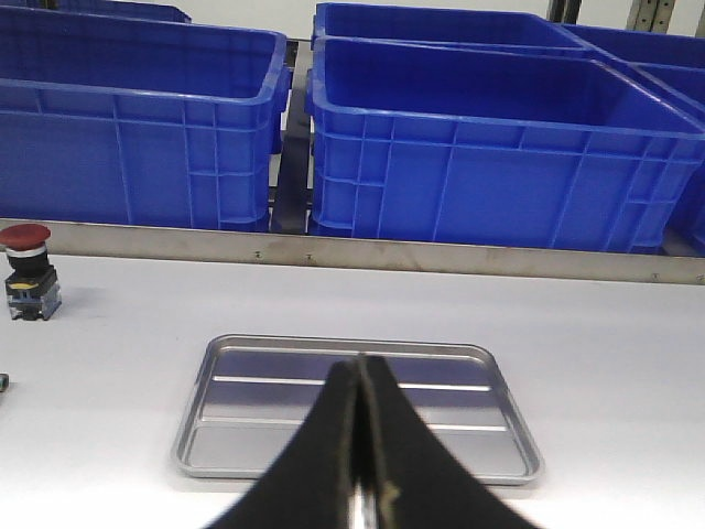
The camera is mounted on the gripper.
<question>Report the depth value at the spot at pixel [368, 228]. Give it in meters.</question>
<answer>0.607 meters, roughly.</answer>
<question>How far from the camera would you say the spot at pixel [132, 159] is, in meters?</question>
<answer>Roughly 0.549 meters.</answer>
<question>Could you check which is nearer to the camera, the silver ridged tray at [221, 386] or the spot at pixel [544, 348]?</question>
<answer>The silver ridged tray at [221, 386] is closer.</answer>
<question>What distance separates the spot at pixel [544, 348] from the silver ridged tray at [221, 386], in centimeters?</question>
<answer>I'd say 28.7 centimeters.</answer>
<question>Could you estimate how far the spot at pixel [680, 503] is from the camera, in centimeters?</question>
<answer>The camera is 34.9 centimeters from the spot at pixel [680, 503].</answer>
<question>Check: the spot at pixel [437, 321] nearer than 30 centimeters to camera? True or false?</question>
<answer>False</answer>
